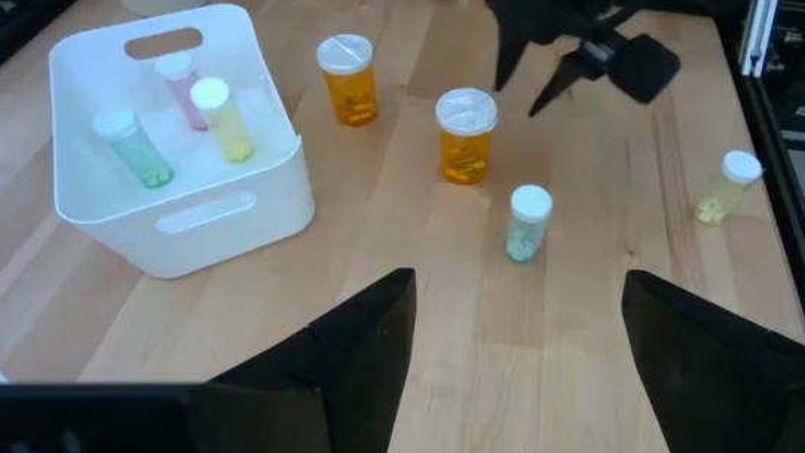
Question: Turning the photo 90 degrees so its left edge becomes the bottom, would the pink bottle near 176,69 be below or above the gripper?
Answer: Below

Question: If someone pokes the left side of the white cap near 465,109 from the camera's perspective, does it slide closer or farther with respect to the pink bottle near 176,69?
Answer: Farther

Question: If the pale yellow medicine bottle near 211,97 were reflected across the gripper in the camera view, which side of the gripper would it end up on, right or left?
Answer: Right

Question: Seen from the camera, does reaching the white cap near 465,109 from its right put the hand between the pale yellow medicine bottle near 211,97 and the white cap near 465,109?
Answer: No

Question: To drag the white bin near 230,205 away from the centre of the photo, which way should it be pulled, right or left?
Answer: Left

